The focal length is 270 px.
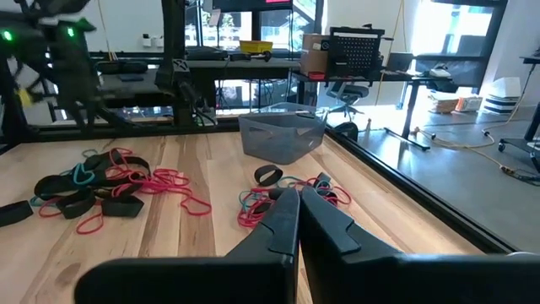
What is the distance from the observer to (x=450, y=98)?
4.305 metres

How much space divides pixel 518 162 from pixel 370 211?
10.867 feet

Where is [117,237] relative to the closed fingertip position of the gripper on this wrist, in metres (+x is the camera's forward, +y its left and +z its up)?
(0.229, 0.207, -0.086)

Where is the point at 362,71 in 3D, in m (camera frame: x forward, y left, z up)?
(2.402, -0.765, 0.722)

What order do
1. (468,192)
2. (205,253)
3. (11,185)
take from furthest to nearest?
(468,192), (11,185), (205,253)

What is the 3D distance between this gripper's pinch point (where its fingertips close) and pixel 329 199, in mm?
299

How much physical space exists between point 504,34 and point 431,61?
48.71 inches

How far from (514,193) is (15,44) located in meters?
2.984

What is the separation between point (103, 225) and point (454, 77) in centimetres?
540.6

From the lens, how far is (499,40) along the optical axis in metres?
4.329

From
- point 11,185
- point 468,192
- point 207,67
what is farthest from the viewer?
point 468,192

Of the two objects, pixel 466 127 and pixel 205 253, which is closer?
pixel 205 253

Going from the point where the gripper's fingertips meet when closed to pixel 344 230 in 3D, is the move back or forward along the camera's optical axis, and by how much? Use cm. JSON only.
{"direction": "back", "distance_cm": 4.0}

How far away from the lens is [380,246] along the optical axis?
0.202 ft

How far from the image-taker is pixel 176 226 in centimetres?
36.2

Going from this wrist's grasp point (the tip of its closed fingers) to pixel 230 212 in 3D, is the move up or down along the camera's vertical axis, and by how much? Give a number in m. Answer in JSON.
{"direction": "down", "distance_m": 0.067}

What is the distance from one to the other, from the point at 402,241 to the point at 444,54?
4951mm

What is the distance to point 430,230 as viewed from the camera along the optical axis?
1.222 feet

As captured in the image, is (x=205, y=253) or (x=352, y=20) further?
(x=352, y=20)

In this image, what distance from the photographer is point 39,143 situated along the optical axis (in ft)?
2.019

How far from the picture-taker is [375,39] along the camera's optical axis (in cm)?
229.8

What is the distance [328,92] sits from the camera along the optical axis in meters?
3.348

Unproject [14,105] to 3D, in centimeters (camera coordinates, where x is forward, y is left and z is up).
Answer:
(57.4, 55.3, 10.2)

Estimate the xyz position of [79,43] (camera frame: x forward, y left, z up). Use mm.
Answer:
(465, 336, 189)

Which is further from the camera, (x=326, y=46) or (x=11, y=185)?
(x=326, y=46)

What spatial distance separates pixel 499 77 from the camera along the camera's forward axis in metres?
4.497

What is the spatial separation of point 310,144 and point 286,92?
2.624m
